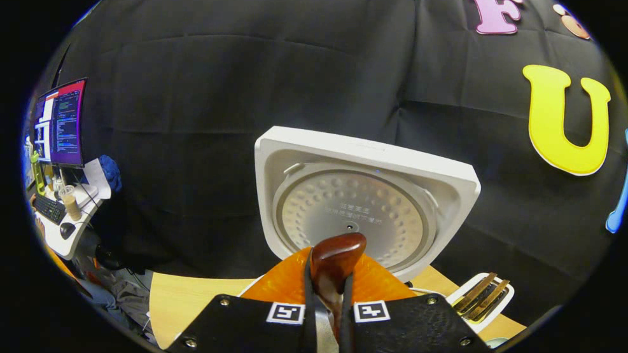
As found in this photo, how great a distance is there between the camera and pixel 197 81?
1.727 ft

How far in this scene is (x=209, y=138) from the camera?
1.992 ft

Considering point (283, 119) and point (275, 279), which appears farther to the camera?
point (283, 119)

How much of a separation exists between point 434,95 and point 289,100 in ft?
1.57

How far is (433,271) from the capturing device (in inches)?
21.24

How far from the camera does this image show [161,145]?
543mm

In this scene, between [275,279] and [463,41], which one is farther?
[463,41]

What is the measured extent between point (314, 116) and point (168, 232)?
0.73m

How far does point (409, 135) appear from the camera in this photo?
57.5 cm

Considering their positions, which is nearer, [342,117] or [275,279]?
[275,279]

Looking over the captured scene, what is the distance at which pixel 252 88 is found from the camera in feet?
1.98

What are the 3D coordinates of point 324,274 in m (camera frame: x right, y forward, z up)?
(0.004, 0.096, -0.058)

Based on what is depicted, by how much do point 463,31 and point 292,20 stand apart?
0.60 m

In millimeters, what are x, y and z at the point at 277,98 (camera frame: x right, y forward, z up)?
(-127, 645, 297)

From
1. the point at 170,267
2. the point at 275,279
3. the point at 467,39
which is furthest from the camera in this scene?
the point at 170,267

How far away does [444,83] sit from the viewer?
0.47m

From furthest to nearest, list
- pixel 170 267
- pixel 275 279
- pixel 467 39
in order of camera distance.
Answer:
pixel 170 267 → pixel 467 39 → pixel 275 279

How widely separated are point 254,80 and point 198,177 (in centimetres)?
41.4

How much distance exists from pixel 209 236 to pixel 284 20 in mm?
947

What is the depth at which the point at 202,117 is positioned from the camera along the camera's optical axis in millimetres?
576

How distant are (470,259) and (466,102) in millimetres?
546

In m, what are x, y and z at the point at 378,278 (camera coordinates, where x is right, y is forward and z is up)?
(0.035, 0.098, -0.066)

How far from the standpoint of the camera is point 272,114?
2.167 ft
